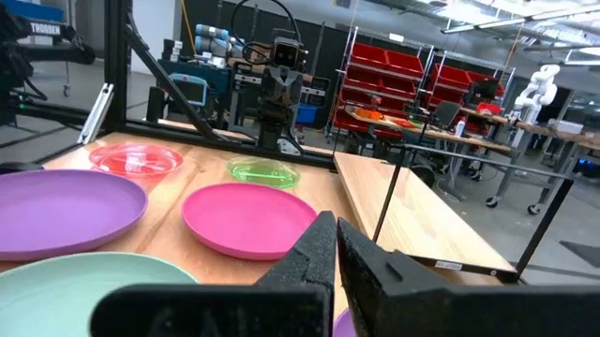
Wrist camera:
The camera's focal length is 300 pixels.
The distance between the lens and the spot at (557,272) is 7.5 ft.
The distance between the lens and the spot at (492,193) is 12.6 ft.
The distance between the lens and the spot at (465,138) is 10.6 ft.
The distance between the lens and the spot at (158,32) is 13.2 ft.
